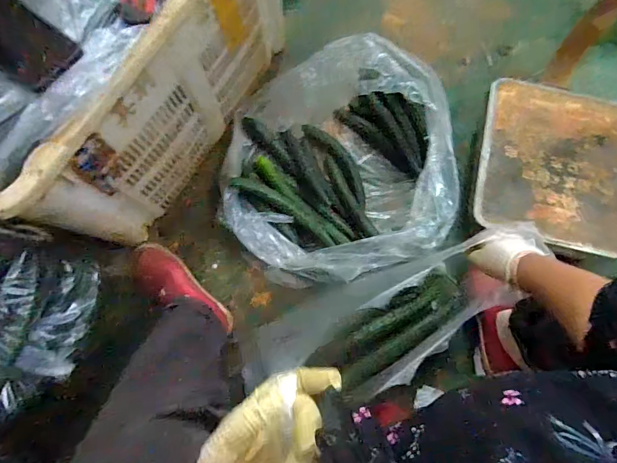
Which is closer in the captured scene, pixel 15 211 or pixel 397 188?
pixel 15 211

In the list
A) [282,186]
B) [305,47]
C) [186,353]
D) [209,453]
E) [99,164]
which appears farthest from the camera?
[305,47]

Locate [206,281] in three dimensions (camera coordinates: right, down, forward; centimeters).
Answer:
(-20.7, 10.4, 80.5)

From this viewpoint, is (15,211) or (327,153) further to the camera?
(327,153)

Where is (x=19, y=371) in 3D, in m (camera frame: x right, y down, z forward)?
(-0.428, 0.208, 0.604)

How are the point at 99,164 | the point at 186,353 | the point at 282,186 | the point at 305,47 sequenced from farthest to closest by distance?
the point at 305,47, the point at 282,186, the point at 186,353, the point at 99,164

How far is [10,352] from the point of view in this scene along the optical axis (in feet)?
1.937

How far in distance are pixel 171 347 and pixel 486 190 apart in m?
0.638

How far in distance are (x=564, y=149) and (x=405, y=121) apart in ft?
1.053

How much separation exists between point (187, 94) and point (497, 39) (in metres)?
0.761

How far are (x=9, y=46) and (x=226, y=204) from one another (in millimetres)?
377

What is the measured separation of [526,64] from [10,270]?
1.127 m

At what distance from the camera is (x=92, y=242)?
726 millimetres

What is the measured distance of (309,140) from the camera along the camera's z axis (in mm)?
828

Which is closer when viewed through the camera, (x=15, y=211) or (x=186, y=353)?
(x=15, y=211)

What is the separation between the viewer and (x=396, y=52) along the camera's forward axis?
70.8 cm

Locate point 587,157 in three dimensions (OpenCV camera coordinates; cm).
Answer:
(55.3, -14.6, 70.7)

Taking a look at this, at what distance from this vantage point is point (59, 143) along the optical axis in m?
0.488

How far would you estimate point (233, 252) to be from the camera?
0.797 m

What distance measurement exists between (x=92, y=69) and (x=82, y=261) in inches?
14.53

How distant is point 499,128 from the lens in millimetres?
728

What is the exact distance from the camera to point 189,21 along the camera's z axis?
1.891ft

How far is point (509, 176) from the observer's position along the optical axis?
703 mm
